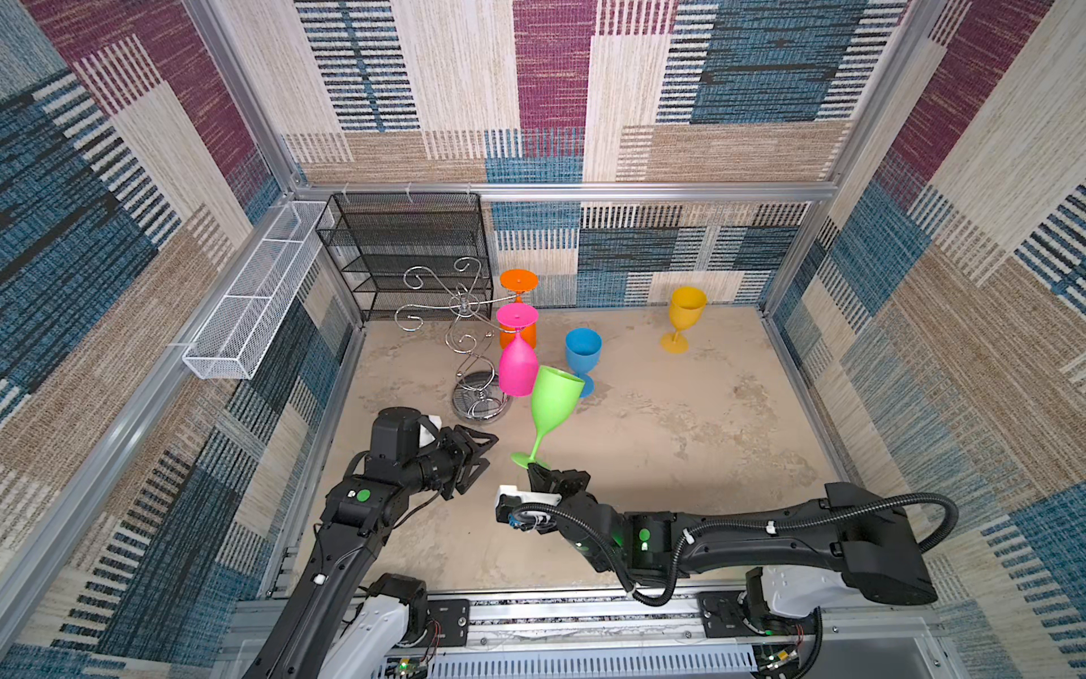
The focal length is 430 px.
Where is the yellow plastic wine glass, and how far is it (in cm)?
(686, 308), 102.4 cm
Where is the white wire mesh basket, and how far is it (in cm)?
(232, 344), 70.9 cm
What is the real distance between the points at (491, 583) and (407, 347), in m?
0.644
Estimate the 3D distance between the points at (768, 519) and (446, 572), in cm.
58.9
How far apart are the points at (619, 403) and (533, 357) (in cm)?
32.4
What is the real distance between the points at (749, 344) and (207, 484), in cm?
122.6
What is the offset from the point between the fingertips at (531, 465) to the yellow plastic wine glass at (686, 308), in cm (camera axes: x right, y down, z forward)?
35.8, -29.7, 29.7
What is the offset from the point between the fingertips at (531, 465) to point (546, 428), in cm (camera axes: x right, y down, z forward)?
2.5, -6.0, 1.2
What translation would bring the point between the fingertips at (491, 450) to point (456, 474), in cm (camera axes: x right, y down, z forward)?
-4.2, 1.6, -9.4
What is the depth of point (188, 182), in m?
0.687
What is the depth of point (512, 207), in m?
1.032
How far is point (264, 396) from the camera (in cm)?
85.5
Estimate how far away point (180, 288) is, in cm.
66.8
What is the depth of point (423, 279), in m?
0.808
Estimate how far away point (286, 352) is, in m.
0.929
